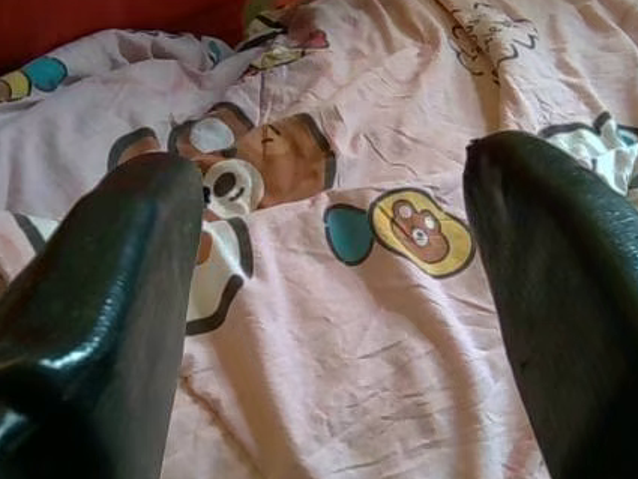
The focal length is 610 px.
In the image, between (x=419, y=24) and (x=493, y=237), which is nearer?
(x=493, y=237)

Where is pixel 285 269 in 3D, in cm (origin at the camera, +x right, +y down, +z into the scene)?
(-2.3, 2.1, 41.1)

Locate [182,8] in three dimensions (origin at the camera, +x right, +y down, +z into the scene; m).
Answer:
(-0.153, -0.258, 0.672)

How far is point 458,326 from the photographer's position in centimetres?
38.5

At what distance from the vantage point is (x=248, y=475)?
33.8cm

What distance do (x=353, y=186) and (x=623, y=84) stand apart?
1.108 feet

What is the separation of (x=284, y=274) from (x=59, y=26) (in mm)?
337

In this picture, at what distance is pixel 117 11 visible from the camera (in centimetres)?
59.7

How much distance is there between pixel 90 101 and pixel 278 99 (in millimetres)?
168

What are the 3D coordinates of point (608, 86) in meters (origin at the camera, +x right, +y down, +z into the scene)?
(0.298, -0.158, 0.612)

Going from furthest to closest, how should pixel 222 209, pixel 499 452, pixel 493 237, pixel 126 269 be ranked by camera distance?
pixel 222 209, pixel 499 452, pixel 493 237, pixel 126 269

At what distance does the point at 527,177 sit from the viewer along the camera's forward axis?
7.7 cm

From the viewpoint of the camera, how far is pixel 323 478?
1.073 feet

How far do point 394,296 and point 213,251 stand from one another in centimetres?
12.4

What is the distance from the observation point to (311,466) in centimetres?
33.0

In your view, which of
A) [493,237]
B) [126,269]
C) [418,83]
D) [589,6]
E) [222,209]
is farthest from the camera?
[589,6]

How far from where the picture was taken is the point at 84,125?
1.630 ft

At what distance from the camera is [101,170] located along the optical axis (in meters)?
0.470

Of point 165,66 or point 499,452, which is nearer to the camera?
point 499,452

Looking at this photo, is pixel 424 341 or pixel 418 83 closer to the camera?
pixel 424 341

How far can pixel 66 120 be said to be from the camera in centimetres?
49.1

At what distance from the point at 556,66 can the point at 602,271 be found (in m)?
0.633

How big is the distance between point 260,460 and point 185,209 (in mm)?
283
